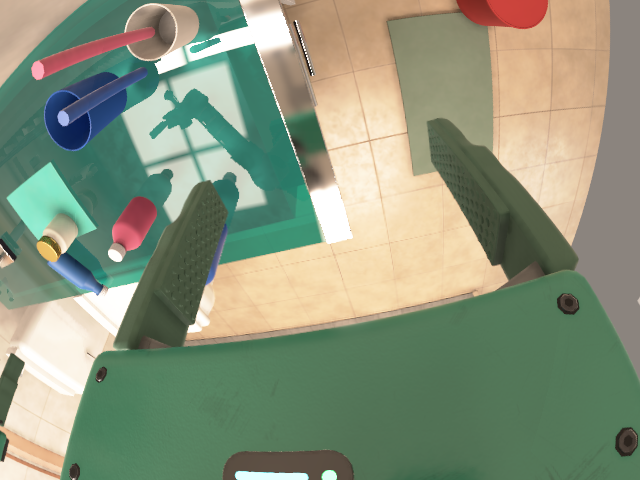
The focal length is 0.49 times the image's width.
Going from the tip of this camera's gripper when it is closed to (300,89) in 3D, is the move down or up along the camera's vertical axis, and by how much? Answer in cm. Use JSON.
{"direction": "up", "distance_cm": 17.5}

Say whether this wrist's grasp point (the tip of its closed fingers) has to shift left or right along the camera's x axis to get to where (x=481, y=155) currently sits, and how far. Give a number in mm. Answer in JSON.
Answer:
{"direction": "right", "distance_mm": 56}

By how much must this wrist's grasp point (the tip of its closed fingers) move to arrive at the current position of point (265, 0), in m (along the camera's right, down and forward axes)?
(-0.069, -0.270, 0.168)

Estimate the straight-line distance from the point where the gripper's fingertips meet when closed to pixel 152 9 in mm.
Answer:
337

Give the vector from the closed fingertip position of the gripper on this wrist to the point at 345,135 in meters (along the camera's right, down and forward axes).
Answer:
(0.118, -0.449, 1.239)

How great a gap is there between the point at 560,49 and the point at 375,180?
122.6 centimetres

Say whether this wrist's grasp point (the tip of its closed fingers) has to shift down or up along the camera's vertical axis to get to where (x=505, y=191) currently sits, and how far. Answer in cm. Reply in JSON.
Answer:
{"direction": "down", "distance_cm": 2.0}

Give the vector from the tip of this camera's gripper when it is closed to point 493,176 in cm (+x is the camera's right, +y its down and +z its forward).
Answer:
(5.4, 1.4, -5.8)

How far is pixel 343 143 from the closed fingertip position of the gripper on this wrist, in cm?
133.8

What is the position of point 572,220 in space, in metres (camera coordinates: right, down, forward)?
(1.813, -0.140, 1.725)

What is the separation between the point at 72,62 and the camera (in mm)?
153

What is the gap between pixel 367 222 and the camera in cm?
172.7

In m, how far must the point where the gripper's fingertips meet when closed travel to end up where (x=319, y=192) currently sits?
0.37

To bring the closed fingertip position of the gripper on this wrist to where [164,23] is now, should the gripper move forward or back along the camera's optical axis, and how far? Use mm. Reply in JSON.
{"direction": "forward", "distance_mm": 171}

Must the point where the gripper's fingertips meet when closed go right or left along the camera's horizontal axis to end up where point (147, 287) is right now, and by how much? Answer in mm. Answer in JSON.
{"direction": "left", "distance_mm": 58}

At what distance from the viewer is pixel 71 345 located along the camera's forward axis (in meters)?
1.20

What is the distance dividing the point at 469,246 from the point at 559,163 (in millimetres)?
800

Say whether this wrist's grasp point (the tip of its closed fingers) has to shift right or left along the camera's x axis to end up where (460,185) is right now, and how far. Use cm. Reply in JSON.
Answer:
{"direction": "right", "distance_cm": 5.1}

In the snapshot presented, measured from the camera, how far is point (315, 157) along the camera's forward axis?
1.540 feet

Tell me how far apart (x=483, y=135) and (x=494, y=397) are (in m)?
1.62
